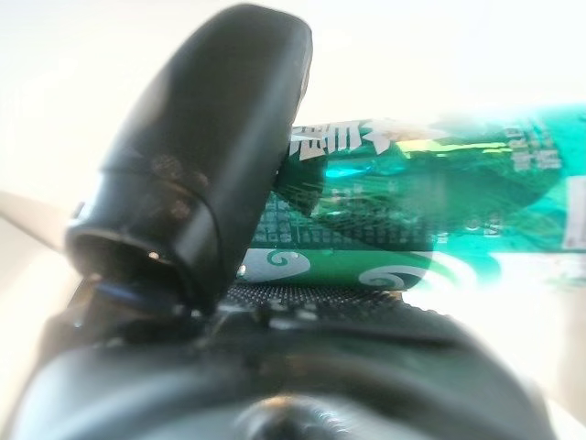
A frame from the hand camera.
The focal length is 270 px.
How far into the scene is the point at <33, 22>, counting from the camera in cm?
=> I'd estimate 24 centimetres.
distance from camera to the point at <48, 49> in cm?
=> It's 26 centimetres away.
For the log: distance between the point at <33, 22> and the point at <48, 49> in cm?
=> About 2 centimetres apart.
